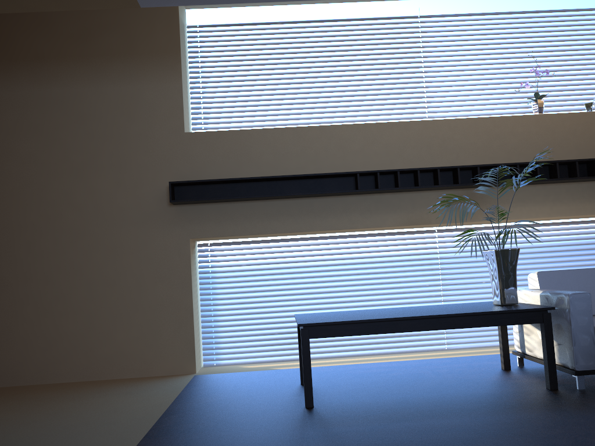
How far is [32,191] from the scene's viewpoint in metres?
5.39

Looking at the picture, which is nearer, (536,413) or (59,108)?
(536,413)

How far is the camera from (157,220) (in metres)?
5.41

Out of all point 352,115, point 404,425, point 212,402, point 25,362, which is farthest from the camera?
point 352,115

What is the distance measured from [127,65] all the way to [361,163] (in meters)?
2.72

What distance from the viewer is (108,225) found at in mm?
5393

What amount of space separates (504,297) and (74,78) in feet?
15.7

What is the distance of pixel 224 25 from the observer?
234 inches

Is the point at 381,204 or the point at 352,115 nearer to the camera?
the point at 381,204

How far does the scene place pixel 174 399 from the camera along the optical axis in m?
4.23

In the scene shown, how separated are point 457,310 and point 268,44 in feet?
12.3

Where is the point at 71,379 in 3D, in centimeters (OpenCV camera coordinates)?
(-231, 146, 527)

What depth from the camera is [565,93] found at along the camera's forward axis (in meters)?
6.06

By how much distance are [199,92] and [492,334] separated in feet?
14.1

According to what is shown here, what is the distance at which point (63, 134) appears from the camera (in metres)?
5.44

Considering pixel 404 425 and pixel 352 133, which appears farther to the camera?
pixel 352 133

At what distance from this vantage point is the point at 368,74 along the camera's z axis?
5.97 meters

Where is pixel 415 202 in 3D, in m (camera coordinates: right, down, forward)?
(1.26, -0.36, 5.53)

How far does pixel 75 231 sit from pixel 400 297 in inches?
141

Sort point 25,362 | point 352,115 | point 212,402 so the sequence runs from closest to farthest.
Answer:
1. point 212,402
2. point 25,362
3. point 352,115

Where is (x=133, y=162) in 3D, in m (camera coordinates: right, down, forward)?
(-1.74, -0.78, 5.45)

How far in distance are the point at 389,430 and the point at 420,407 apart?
21.0 inches

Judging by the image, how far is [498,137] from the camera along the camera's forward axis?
18.4ft
